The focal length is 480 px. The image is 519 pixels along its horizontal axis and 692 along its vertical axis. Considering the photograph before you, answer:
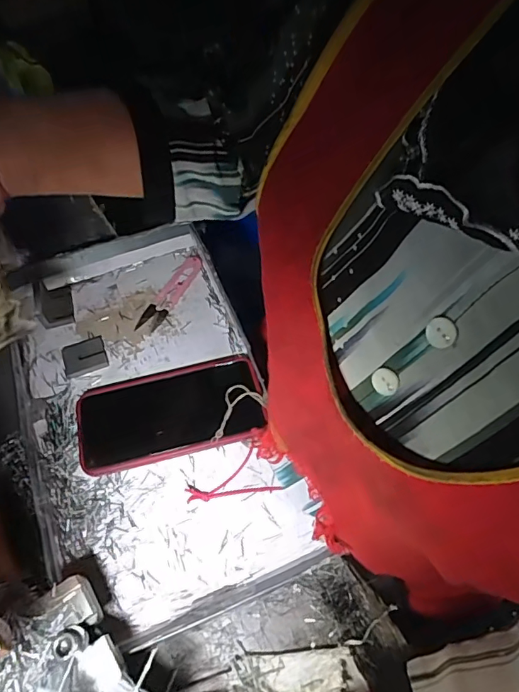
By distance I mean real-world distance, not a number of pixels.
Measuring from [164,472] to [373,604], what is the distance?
193mm

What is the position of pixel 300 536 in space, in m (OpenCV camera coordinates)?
(0.032, 0.152, 0.382)

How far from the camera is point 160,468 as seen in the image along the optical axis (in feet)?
1.334

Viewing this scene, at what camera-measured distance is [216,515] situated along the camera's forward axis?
388mm

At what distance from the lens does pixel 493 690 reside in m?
0.226

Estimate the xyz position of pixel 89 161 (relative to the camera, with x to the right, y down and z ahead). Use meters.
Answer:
(-0.101, -0.110, 0.287)

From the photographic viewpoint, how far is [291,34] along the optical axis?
0.268 meters

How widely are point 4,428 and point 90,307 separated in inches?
5.48

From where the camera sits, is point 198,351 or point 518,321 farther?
point 198,351

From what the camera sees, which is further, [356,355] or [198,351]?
[198,351]

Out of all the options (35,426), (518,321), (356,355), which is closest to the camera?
(518,321)

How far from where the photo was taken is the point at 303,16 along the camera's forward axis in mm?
259

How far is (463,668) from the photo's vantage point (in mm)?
242

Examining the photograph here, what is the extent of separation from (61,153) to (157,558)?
29.3 centimetres

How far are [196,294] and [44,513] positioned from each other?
24.6 cm

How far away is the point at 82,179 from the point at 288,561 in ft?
1.016

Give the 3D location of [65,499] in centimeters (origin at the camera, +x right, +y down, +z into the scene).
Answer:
(-15.9, 12.6, 39.3)

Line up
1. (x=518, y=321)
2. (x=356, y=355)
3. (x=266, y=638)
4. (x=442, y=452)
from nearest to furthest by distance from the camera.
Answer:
(x=518, y=321) < (x=442, y=452) < (x=356, y=355) < (x=266, y=638)

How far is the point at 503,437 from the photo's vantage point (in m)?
0.187

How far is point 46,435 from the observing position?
42.2 cm

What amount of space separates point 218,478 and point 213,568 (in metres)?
0.070

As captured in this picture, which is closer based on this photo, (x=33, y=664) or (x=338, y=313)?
(x=338, y=313)

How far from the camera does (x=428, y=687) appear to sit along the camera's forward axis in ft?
0.781
